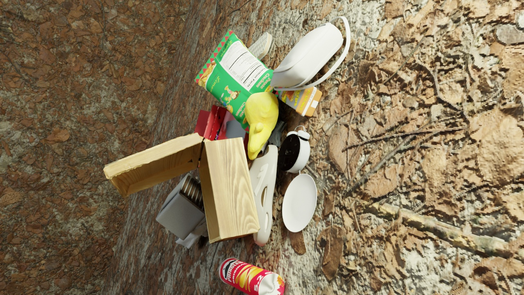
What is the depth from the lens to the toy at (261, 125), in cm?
101.3
